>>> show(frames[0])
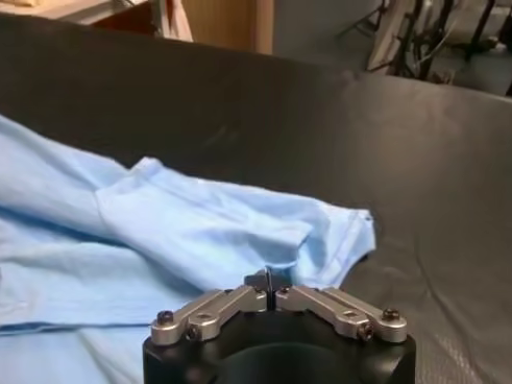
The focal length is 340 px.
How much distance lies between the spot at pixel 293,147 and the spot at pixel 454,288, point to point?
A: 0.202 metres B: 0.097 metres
A

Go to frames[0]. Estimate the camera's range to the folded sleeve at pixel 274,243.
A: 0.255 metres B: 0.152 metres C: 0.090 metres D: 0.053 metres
A

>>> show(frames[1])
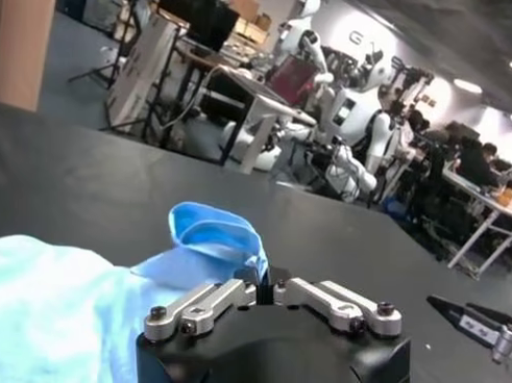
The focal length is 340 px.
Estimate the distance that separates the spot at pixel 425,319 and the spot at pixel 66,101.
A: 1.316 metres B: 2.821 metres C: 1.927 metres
B

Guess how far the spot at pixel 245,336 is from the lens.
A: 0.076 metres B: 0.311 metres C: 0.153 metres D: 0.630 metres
C

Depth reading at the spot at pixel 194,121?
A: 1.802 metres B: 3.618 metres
B

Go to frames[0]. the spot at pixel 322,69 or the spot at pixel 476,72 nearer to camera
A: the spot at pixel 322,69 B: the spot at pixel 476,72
A

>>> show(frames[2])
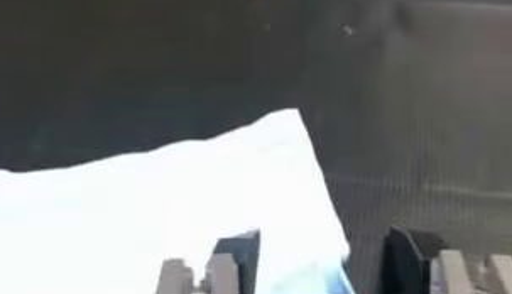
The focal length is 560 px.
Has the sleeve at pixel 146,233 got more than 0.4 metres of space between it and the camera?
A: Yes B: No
B

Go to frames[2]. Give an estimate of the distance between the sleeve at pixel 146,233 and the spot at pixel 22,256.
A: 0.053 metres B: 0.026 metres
A

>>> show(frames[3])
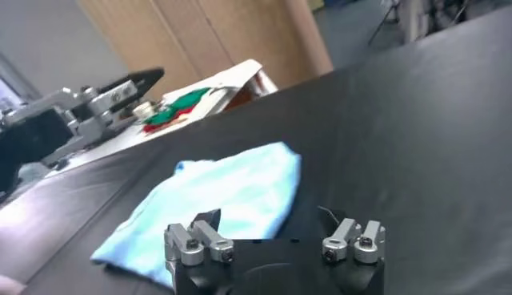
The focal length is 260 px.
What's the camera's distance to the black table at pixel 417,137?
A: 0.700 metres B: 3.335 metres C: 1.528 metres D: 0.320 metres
D

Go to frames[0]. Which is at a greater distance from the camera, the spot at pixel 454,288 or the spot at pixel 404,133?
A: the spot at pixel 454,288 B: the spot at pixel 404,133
B

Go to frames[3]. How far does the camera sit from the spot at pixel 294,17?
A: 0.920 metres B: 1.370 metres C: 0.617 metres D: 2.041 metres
B

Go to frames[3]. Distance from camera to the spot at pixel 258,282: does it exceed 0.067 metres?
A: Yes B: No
A

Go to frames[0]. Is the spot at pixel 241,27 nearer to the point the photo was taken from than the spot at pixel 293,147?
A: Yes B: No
B

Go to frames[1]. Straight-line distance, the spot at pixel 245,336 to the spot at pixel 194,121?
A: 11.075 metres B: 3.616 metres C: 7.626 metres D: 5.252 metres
B

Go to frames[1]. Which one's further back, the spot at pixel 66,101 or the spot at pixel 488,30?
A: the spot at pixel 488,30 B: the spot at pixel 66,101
A

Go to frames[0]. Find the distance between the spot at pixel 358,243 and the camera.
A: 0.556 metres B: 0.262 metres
B

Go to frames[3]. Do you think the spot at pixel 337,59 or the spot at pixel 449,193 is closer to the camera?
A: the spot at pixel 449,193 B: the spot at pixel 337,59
A

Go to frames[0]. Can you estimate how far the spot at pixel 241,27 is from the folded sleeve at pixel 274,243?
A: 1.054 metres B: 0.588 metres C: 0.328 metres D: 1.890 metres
D

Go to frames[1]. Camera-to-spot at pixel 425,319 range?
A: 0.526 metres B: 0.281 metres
A

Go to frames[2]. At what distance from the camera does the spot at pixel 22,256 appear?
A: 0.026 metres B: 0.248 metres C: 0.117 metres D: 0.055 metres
B

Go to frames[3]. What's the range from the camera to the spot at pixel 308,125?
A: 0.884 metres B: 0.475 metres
B

